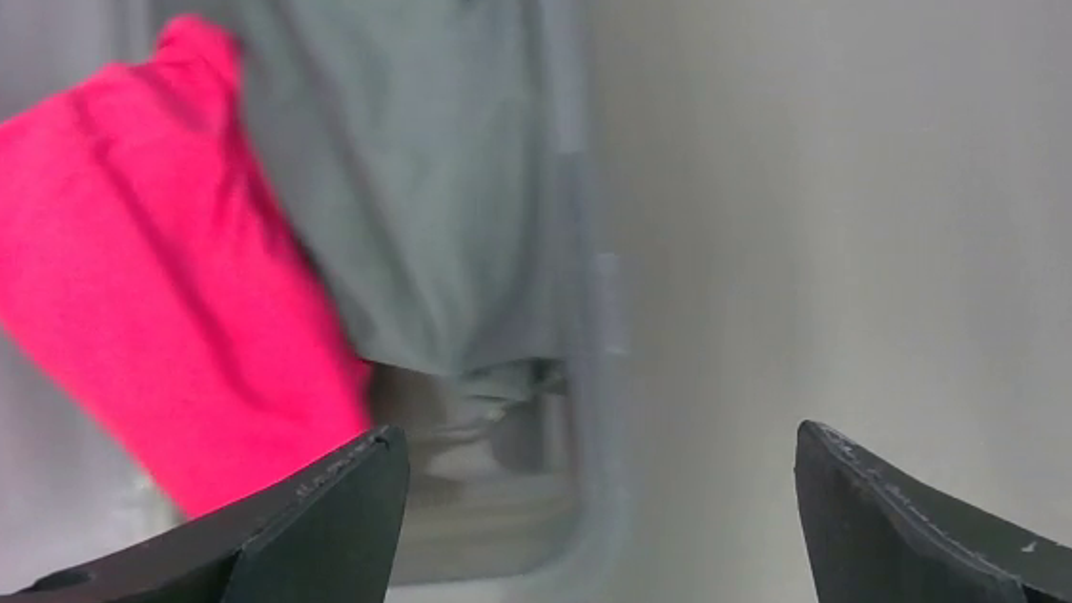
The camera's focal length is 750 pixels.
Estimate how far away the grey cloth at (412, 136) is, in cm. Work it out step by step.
Physical size ≈ 13.9 cm
Endpoints: (258, 153), (539, 123)
Apparent size = sqrt((539 - 258)^2 + (153 - 123)^2) = 283 px
Depth = focal length * physical size / apparent size = 750 * 13.9 / 283 = 36.8 cm
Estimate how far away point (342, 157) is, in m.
0.377
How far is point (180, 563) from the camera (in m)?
0.080
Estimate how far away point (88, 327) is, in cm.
32.0
